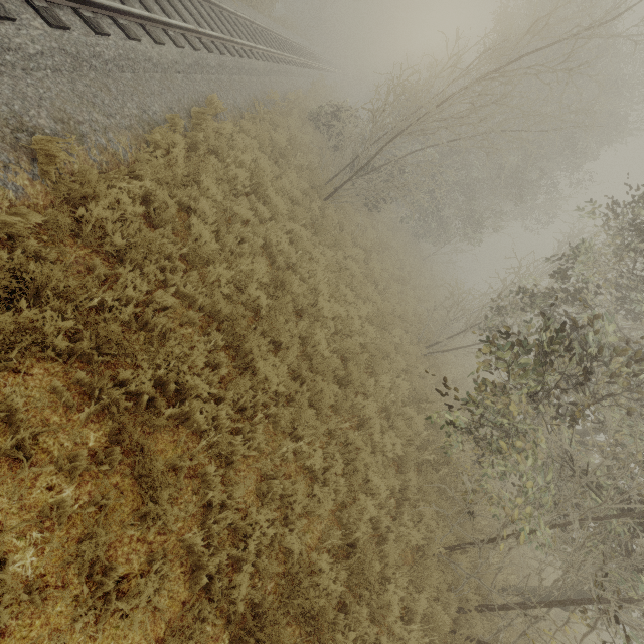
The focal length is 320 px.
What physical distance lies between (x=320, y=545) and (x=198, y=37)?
12.9 meters

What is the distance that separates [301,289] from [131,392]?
436cm

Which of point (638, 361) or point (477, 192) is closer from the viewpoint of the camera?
point (638, 361)

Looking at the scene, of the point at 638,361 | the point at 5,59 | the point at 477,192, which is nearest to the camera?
the point at 5,59

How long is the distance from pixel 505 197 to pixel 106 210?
21199 mm

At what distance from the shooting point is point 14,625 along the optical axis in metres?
2.44

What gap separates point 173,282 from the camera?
4.91 metres

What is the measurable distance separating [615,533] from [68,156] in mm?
10798

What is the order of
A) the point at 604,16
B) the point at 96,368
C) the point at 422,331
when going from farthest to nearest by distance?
the point at 422,331 > the point at 604,16 > the point at 96,368

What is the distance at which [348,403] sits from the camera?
676cm

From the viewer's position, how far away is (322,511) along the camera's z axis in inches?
185

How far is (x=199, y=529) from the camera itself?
12.4ft

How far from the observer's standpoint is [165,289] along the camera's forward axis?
4.87 metres

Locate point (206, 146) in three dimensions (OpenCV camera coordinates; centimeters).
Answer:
(-266, -405, 743)

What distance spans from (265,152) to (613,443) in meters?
12.0

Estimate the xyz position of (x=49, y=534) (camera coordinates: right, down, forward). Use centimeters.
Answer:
(-234, 183, 277)

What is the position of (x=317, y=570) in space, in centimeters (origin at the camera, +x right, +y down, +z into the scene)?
(-6, 333, 432)

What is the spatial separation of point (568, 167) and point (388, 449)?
2291 cm

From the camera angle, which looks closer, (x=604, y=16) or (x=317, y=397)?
(x=317, y=397)

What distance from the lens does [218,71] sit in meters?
9.75

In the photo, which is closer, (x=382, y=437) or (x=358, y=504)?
(x=358, y=504)

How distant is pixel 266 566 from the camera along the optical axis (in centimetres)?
393

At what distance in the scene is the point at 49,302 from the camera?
12.1 feet
